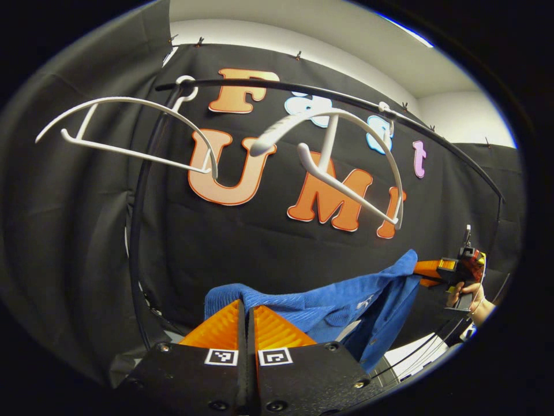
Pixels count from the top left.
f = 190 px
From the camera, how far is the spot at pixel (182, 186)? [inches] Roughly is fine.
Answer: roughly 26 inches
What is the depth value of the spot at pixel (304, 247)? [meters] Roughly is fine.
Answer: roughly 0.77 meters
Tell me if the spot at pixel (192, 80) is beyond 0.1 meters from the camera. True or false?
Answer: true
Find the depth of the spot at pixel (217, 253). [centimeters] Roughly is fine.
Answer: roughly 73 centimeters
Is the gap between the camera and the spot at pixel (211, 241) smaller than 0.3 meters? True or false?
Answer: false
